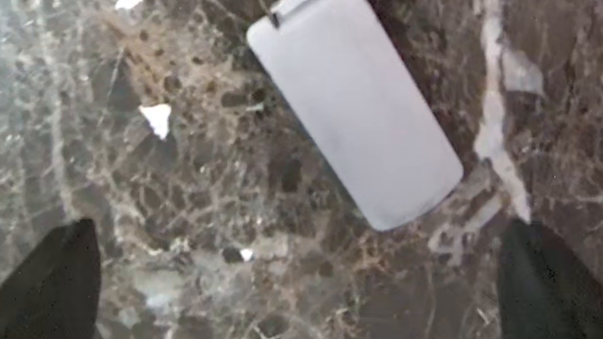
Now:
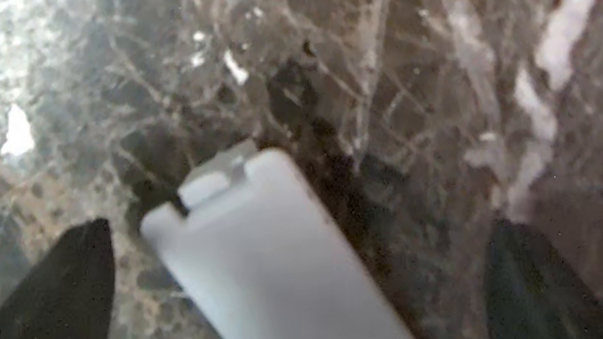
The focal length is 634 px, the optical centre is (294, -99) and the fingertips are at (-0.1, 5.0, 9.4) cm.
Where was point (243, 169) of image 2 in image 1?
out of view
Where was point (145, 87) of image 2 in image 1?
out of view
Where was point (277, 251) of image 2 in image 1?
[334, 47]
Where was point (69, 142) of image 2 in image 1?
out of view
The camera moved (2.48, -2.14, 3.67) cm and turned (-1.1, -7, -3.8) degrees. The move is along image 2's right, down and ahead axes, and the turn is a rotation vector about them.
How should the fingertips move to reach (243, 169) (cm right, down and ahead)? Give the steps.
In image 1: out of view, so can't triangulate
Estimated depth ≈ 9.2 cm
Right of the camera ≈ -0.7 cm
Down from the camera ≈ 3.6 cm
From the fingertips = (right, down, depth) - fingertips = (-0.7, 3.6, 9.2) - (-0.1, 5.0, 9.4) = (-0.6, -1.4, -0.2) cm
Between the fingers? maybe
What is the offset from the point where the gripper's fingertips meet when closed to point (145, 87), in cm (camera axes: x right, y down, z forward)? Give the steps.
In image 1: out of view, so can't triangulate
Estimated depth ≈ 9.9 cm
Right of the camera ≈ -2.3 cm
Down from the camera ≈ 2.7 cm
From the fingertips = (right, down, depth) - fingertips = (-2.3, 2.7, 9.9) - (-0.1, 5.0, 9.4) = (-2.2, -2.3, 0.5) cm
Between the fingers? no
